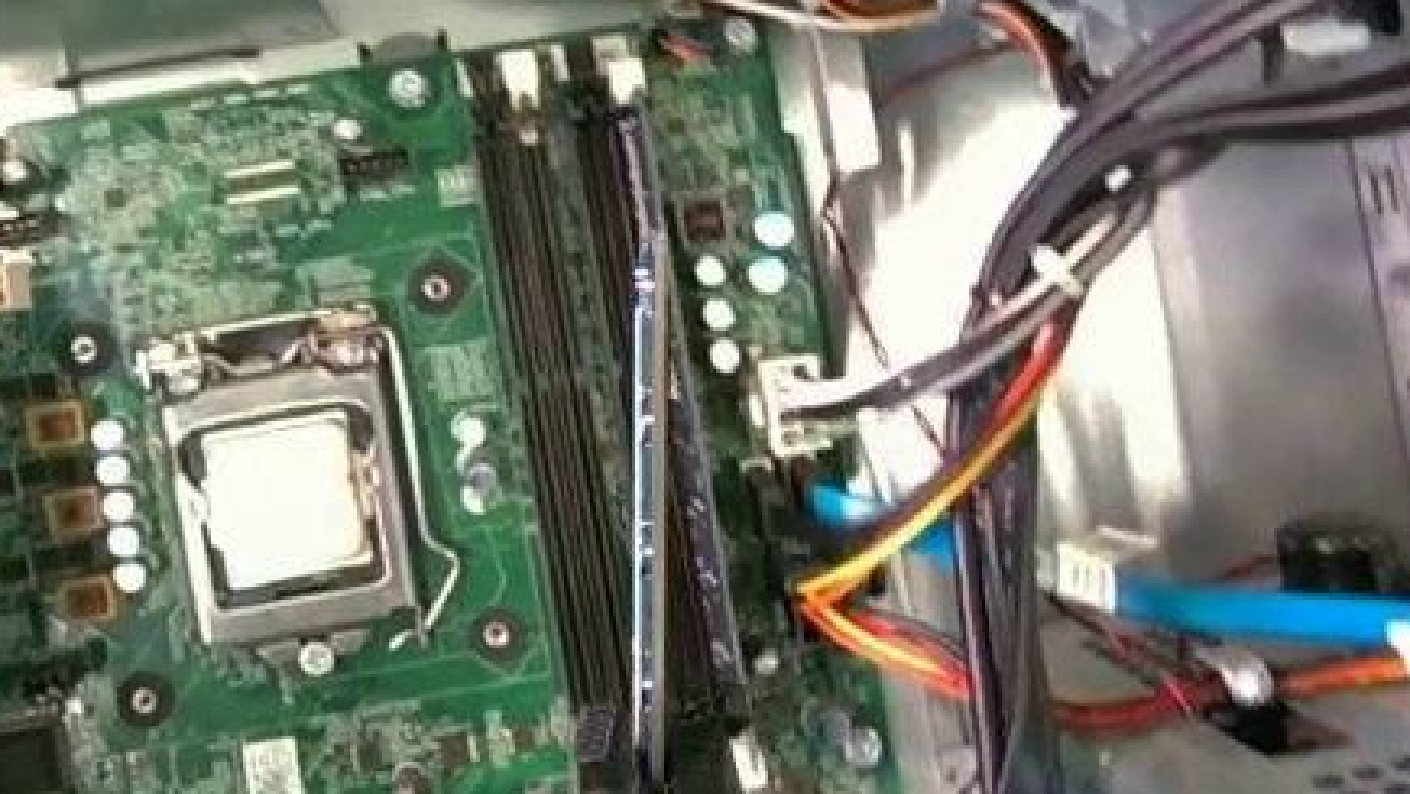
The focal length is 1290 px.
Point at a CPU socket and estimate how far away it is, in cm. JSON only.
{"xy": [286, 413], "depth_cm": 26.8}
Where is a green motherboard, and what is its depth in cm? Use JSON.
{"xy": [111, 487], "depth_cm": 26.9}
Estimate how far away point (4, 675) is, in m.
0.27
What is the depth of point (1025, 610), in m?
0.22
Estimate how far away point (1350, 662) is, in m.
0.23
